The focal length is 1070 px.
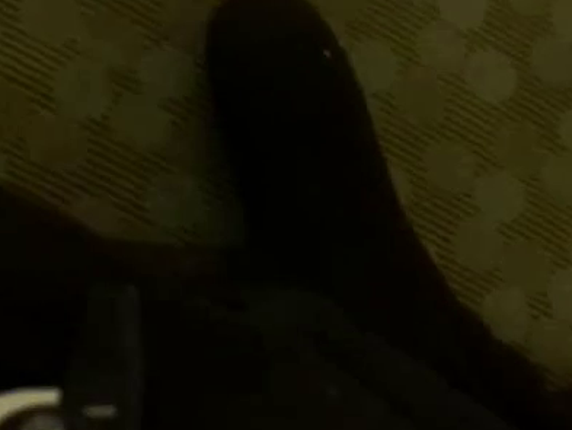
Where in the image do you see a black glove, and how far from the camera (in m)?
[300, 130], 0.236 m

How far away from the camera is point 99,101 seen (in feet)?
0.810

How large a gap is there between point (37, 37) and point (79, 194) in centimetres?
3.8

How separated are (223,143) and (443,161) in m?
0.058

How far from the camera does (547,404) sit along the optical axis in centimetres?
24.6

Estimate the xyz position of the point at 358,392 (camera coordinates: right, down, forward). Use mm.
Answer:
(13, 33, 197)

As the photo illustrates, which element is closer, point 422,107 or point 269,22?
point 269,22

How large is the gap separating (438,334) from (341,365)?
1.98 inches

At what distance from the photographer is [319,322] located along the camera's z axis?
0.202 meters

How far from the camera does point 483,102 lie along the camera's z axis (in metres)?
0.280

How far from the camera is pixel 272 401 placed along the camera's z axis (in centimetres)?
18.3

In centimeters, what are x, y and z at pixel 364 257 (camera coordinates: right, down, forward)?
(1.7, 0.9, 23.6)

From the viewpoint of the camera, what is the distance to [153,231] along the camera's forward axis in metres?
0.248

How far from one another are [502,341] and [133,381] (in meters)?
0.163

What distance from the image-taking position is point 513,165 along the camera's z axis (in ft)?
0.920

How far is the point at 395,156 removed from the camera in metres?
0.271
